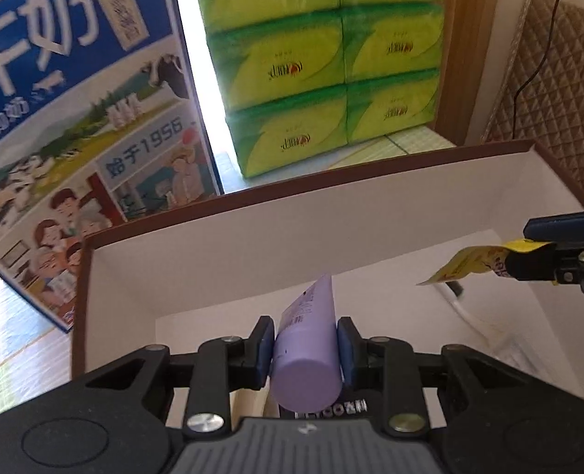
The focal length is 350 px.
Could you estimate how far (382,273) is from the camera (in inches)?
11.54

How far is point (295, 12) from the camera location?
0.874 feet

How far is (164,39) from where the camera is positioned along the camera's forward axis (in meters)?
0.22

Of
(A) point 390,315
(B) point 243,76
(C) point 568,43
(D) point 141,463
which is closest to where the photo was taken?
(D) point 141,463

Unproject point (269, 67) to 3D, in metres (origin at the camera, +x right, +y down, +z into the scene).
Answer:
(-0.023, -0.160, 0.297)

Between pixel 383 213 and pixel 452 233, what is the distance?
3.84 inches

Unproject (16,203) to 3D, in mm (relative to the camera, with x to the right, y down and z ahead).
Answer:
(-196, -24, 186)

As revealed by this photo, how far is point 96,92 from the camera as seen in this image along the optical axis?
19.8 centimetres

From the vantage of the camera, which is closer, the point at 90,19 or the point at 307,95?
the point at 90,19

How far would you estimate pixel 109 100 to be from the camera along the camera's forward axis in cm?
21.0

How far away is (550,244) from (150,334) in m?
0.28

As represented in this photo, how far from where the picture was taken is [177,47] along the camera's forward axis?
0.23 meters

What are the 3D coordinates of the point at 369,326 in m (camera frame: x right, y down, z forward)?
(0.062, 0.072, 0.265)

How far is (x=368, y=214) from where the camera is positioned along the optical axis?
243mm

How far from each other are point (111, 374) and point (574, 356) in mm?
328

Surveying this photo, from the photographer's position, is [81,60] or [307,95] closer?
[81,60]

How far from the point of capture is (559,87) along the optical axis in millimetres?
506

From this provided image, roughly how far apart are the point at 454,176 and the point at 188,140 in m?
0.22

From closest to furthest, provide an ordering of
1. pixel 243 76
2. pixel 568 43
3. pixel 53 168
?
pixel 53 168 < pixel 243 76 < pixel 568 43

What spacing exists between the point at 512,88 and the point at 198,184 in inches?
27.52

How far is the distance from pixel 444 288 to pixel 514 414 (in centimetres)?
23.8

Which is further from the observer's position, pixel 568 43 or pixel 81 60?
pixel 568 43

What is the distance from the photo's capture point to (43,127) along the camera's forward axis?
0.587ft
